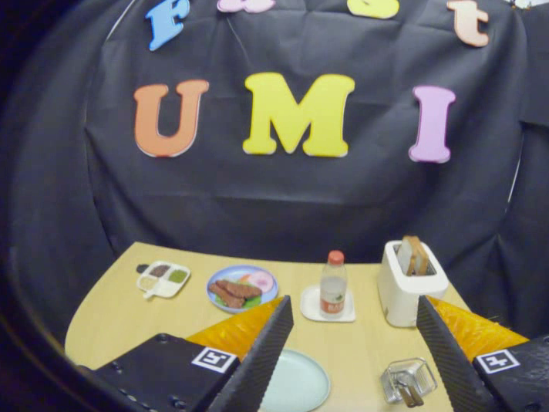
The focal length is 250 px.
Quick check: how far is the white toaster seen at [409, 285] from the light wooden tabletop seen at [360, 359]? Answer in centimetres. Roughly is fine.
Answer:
22
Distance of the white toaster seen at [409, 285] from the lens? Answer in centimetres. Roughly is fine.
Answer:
43
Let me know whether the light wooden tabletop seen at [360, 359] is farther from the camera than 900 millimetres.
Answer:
nope
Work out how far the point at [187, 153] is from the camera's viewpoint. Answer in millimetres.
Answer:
851
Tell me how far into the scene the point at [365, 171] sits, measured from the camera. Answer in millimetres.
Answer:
767
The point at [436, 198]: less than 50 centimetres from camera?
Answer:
nope
